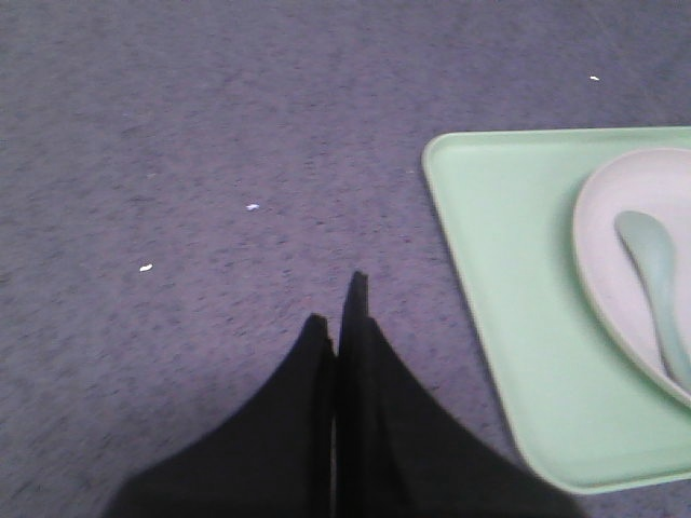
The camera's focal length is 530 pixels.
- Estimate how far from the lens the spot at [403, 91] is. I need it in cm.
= 46.4
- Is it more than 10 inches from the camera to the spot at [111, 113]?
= Yes.
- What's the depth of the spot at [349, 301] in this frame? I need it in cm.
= 13.0
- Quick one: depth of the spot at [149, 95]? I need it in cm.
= 42.1
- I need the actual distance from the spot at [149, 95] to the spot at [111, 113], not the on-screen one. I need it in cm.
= 3.3
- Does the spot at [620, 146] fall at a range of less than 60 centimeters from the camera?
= Yes.
